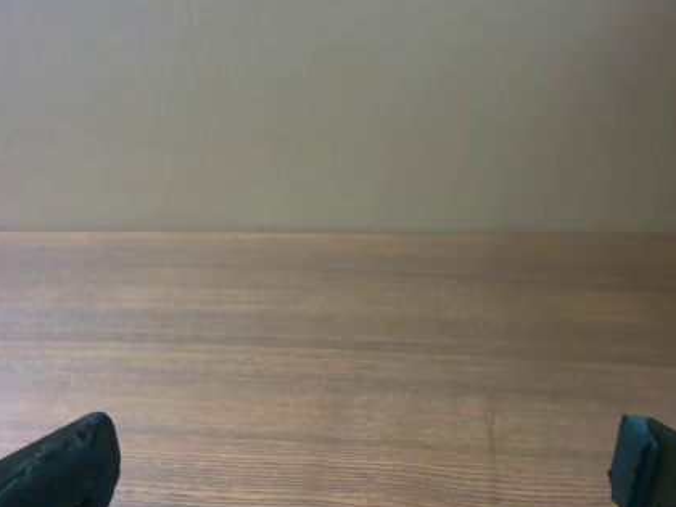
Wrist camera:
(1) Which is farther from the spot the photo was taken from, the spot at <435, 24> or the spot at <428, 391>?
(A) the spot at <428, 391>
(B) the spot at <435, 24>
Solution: (B)
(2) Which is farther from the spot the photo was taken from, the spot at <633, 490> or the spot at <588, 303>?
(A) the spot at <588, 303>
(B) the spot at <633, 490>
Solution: (A)
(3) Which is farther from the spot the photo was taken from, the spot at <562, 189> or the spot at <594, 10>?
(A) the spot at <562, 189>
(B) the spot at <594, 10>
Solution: (A)
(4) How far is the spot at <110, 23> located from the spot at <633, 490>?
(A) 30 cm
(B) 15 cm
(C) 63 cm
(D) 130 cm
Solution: (C)
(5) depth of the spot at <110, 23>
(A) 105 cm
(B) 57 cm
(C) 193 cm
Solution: (B)
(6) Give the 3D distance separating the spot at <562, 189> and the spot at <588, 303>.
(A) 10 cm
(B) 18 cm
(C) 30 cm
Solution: (B)
